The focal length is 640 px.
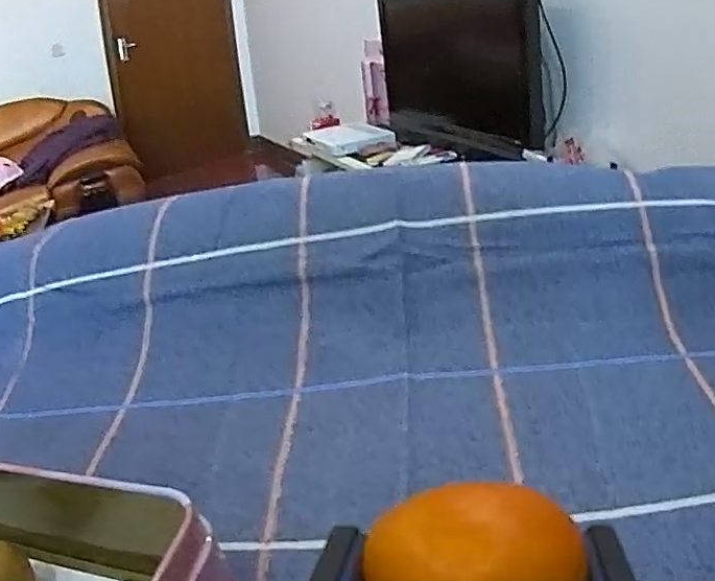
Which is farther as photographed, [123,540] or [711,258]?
[711,258]

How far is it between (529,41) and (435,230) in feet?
4.223

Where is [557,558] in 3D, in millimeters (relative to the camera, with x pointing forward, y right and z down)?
(91, 31, 42)

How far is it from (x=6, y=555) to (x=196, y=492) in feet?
0.262

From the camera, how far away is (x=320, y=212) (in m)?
0.343

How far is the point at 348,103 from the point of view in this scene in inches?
113.79

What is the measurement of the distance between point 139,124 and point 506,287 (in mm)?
4190

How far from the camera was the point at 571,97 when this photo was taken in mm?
1544

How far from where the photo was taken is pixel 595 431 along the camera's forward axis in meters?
0.228

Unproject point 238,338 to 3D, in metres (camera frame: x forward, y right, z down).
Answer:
(0.318, -0.060, 0.023)

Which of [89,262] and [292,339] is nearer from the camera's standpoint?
[292,339]

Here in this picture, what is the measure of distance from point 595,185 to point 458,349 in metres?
0.119

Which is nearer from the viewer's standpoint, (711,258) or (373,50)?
(711,258)

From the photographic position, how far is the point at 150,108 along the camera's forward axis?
4031 mm

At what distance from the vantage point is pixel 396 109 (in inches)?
82.59

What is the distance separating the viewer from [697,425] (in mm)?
220

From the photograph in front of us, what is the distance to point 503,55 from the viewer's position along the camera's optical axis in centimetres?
150.9
